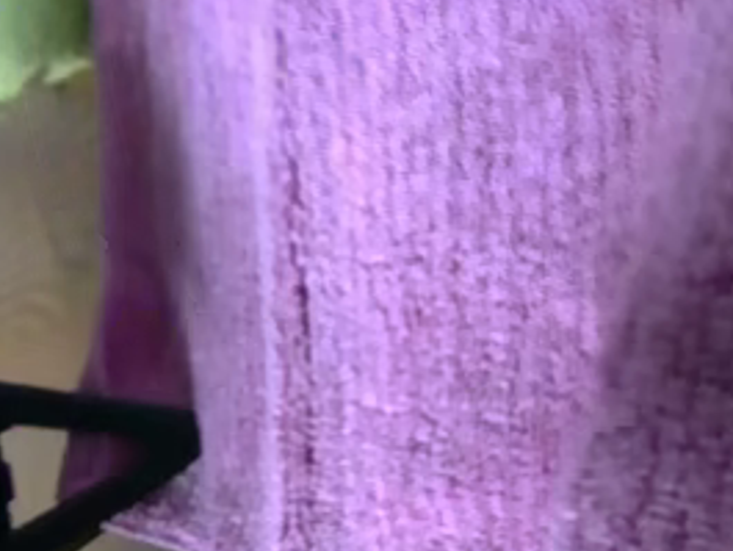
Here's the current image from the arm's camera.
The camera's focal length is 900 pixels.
Q: Determine whether point (322, 197) is positioned at a distance of less than 40 cm from the camera.
A: Yes
Q: Point (490, 524) is how far from the camera (cm)?
A: ~15.0 cm
Q: Camera-to-point (333, 181) range (cm)?
A: ~19.1 cm
Q: What's the depth to point (656, 317) (cm)?
A: ~11.2 cm
